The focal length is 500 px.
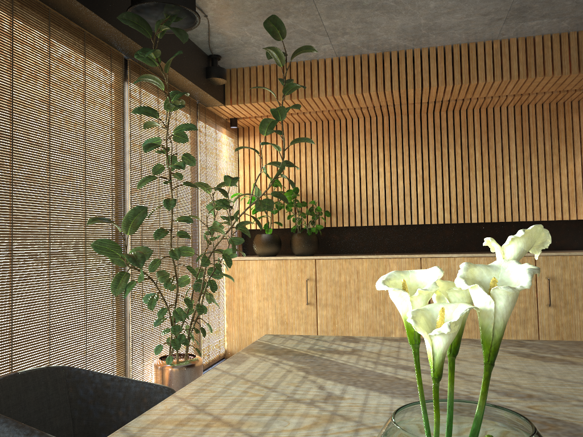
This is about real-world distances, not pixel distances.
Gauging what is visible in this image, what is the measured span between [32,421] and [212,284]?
2.36m

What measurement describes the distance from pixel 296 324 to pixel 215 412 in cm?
462

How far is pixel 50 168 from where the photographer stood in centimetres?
336

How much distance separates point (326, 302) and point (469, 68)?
3.07 metres

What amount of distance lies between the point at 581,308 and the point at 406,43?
11.1 feet

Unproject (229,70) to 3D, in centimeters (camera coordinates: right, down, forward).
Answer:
(-73, -173, 590)

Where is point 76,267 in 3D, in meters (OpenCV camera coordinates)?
(-1.53, 0.35, 3.59)

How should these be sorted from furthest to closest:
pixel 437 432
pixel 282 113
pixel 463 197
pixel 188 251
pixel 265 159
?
1. pixel 265 159
2. pixel 463 197
3. pixel 188 251
4. pixel 282 113
5. pixel 437 432

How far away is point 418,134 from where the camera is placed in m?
6.48

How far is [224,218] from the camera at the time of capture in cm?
497

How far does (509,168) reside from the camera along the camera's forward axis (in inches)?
252

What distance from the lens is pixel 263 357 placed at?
2.31m

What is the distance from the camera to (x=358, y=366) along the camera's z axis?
2101mm

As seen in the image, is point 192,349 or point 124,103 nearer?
point 124,103

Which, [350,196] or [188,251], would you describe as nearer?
[188,251]

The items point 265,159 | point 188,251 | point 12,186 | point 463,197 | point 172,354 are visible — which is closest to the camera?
point 12,186

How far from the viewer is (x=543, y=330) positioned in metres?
5.50

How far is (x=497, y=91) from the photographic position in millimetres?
5593

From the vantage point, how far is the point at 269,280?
20.5ft

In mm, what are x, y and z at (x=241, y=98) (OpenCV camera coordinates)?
(-578, -1390, 5857)

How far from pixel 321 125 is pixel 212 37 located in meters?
2.20

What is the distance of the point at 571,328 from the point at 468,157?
7.76ft

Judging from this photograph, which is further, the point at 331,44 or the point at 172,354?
the point at 331,44
